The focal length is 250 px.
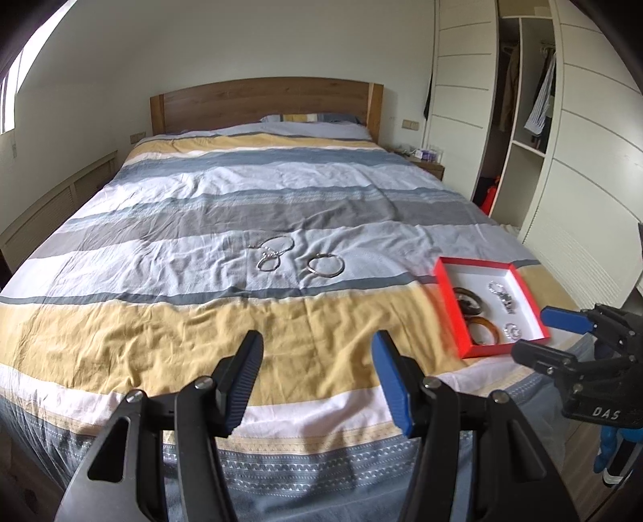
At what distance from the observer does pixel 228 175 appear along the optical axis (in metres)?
0.850

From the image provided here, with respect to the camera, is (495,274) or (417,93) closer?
(495,274)

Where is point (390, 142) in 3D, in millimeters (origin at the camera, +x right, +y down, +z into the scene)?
(644, -1134, 1914)

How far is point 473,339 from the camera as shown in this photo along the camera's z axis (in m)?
0.338

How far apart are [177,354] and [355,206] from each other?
0.551 m

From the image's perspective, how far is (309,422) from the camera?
227 millimetres

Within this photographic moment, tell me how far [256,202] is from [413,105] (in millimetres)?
1934

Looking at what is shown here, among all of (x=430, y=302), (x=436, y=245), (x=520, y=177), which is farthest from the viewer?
(x=520, y=177)

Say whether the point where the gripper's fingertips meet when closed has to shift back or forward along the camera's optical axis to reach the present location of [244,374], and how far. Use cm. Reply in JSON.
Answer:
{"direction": "back", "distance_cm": 4.4}

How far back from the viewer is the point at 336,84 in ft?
4.925

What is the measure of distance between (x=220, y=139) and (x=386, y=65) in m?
1.479

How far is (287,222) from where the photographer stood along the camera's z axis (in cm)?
57.4

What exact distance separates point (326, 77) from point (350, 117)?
382mm

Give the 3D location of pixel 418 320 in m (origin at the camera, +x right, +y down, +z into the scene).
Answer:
(0.159, 0.080, 0.365)

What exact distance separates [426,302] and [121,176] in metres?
1.490

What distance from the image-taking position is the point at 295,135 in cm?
142.5

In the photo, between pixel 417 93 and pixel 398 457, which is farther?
pixel 417 93

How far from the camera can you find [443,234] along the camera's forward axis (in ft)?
1.859

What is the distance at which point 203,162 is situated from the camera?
1038 millimetres

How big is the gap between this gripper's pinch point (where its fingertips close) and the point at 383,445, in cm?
19.5

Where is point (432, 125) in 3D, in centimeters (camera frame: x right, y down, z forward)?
(100.8, -128.0, 174.0)

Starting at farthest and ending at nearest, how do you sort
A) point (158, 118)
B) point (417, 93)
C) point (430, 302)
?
point (417, 93)
point (158, 118)
point (430, 302)

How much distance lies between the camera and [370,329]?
341 millimetres

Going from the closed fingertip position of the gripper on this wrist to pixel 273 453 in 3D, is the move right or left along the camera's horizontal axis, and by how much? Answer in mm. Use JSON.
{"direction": "left", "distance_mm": 47}

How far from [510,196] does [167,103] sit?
2.640m

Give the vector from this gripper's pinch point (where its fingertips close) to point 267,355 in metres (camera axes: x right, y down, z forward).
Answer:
(-0.065, 0.074, 0.169)

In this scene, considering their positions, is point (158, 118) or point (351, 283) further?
point (158, 118)
